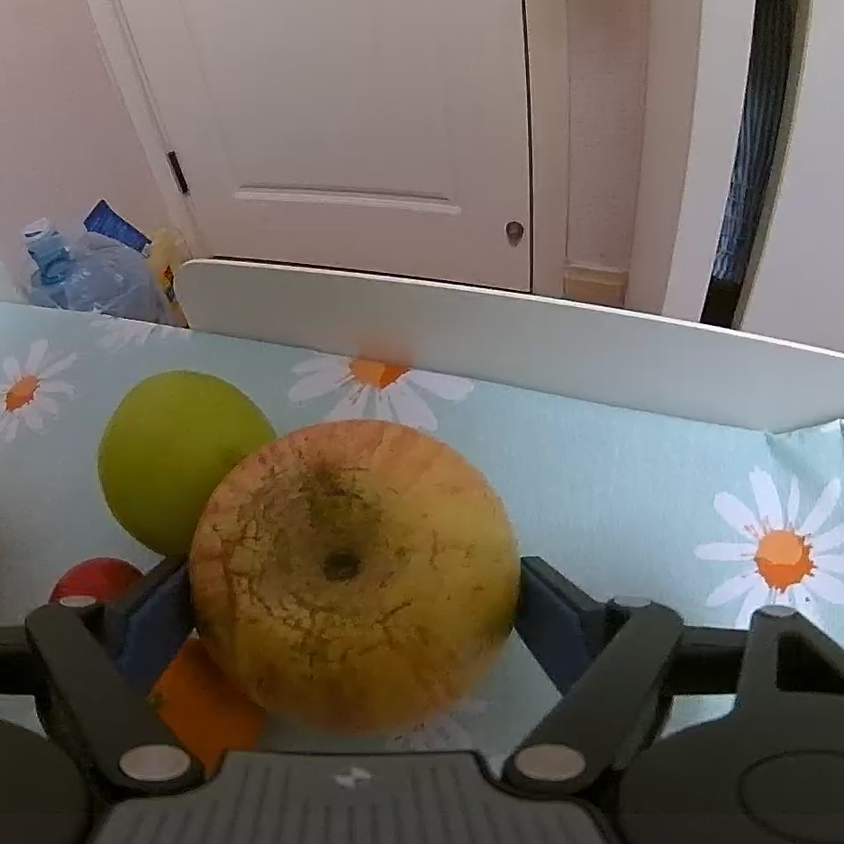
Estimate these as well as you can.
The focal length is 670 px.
[request] width check, the brownish apple vs 4.4 centimeters: is it wider
(Y/N)
[reply] Y.
[request] How far off is the brownish apple from whoever took this picture?
[reply] 11.5 centimeters.
